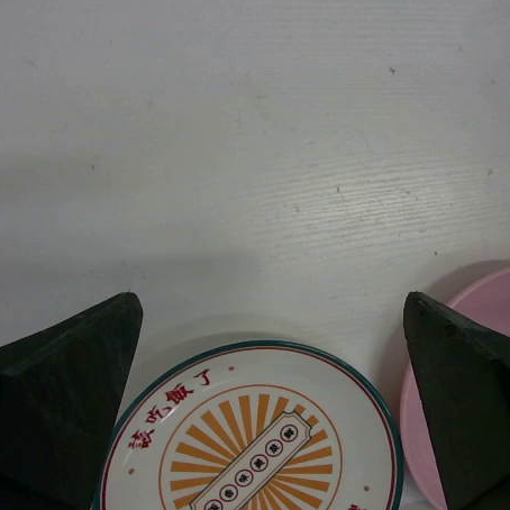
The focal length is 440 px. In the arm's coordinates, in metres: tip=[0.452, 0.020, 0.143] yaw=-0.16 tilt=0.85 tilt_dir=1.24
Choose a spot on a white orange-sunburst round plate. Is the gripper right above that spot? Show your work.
White orange-sunburst round plate: pixel (251, 449)
Going straight down, the gripper lands at: (237, 268)
Offset right in the picture ≈ 0.007 m
Offset up in the picture ≈ -0.121 m
Picture right, in the arm's axes = (cos(yaw), sin(yaw)) = (cos(-0.16), sin(-0.16)) = (0.987, -0.159)
Picture up, in the arm's axes = (-sin(yaw), cos(yaw)) = (0.159, 0.987)
Move = offset right · picture right + offset up · picture up = 0.007 · (0.987, -0.159) + (-0.121) · (0.159, 0.987) = (-0.012, -0.121) m
Target = tip + move = (0.452, 0.020) + (-0.012, -0.121) = (0.440, -0.101) m
Length of the move = √((-0.012)² + (-0.121)²) = 0.122 m
Lined up (within 0.02 m)? 0.122 ≥ 0.02, so no
